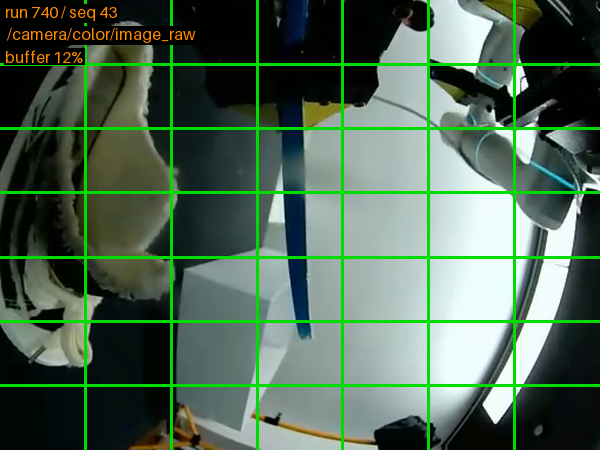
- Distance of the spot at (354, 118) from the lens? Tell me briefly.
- Approximately 1.45 m.
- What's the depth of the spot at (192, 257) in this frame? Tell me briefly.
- Somewhere near 0.36 m.
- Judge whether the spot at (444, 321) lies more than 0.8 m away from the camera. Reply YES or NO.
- YES.
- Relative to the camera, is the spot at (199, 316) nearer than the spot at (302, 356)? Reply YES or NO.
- YES.
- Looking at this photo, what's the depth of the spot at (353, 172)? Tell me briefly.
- I'd say 1.46 m.
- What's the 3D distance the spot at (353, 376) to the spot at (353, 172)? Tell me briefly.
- Approximately 1.35 m.
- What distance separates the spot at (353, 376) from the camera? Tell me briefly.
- Somewhere near 1.45 m.
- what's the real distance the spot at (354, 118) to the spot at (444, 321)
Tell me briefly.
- Close to 1.45 m.
